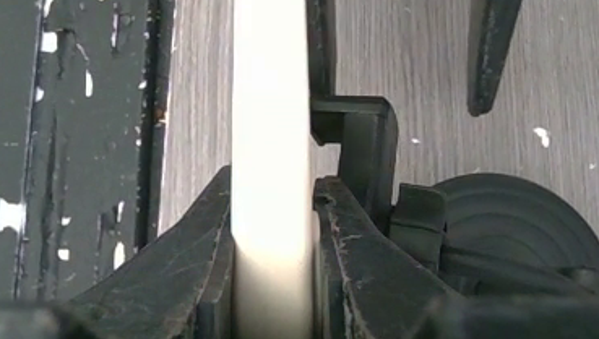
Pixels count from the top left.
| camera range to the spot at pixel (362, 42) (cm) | 36 |
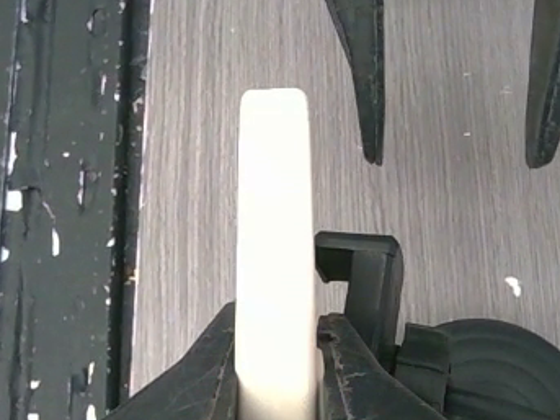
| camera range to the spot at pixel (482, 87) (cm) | 38 |
